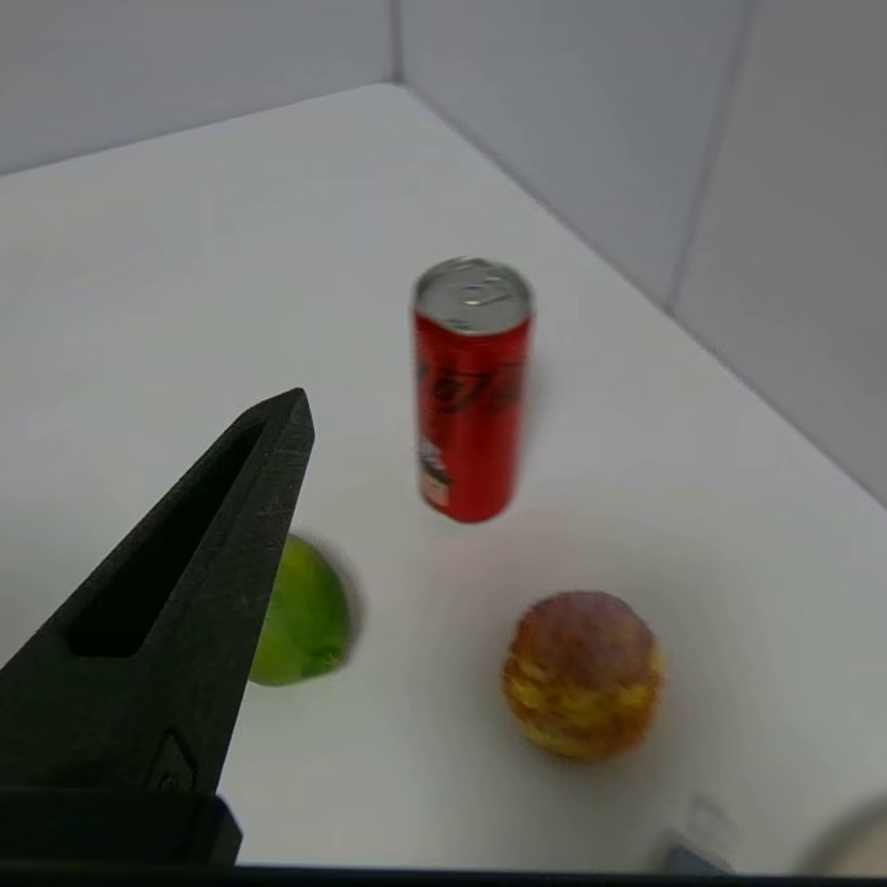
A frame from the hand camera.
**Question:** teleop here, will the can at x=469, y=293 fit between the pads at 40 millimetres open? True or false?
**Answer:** false

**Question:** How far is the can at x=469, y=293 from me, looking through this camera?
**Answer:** about 14.7 inches

